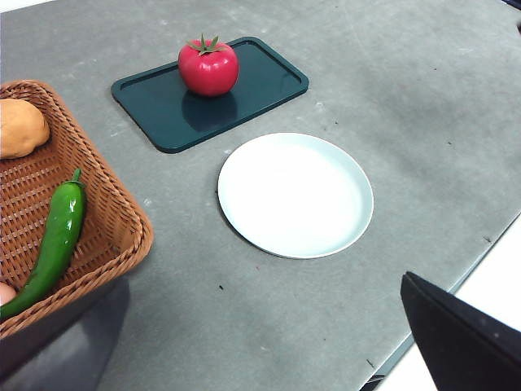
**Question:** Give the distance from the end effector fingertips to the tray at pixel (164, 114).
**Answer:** My estimate: 441 mm.

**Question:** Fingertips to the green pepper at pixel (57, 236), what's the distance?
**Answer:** I'd put it at 303 mm.

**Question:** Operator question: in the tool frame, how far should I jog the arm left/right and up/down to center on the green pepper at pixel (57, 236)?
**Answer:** Move 199 mm to the left and 88 mm down.

